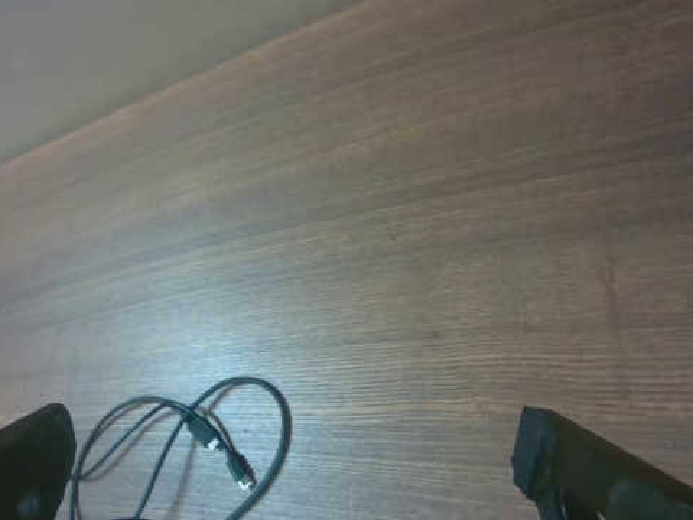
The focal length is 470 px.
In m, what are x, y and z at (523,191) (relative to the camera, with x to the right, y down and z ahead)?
(0.113, -0.044, 0.312)

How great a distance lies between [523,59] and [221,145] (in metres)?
0.273

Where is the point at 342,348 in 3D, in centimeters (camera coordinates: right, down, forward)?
(-0.3, 6.1, 32.1)

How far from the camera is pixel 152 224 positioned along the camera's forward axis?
452 millimetres

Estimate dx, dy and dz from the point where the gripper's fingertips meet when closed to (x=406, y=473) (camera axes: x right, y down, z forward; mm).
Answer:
(44, 89, 181)

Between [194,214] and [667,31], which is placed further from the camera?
[194,214]

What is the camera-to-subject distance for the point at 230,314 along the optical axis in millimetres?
371

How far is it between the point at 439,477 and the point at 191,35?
1.576 ft

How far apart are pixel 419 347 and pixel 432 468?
7.0 cm

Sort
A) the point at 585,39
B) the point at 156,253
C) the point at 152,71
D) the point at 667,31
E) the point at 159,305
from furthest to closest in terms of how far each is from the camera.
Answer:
the point at 152,71, the point at 156,253, the point at 159,305, the point at 585,39, the point at 667,31

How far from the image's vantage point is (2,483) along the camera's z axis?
0.221 ft

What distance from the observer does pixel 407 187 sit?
0.348 metres

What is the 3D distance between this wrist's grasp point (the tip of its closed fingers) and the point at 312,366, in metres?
0.235

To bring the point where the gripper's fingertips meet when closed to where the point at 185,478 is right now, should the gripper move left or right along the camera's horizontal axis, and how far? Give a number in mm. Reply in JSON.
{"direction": "left", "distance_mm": 108}

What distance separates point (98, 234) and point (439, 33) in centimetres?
39.1

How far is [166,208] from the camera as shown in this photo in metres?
0.453

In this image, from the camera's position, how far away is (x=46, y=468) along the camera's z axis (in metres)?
0.079

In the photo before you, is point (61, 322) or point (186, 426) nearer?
point (186, 426)

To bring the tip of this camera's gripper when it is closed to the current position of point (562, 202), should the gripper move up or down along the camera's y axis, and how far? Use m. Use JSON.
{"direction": "up", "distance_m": 0.070}

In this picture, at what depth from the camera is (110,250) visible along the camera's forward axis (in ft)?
1.530

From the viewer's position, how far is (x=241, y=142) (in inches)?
17.41

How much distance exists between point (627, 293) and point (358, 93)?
254 millimetres

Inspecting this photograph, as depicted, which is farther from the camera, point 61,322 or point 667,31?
point 61,322

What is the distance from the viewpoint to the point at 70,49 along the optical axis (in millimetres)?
495

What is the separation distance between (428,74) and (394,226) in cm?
13.3

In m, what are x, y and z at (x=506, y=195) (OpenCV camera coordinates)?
(0.103, -0.042, 0.316)

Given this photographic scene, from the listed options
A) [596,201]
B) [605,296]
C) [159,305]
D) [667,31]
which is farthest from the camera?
[159,305]
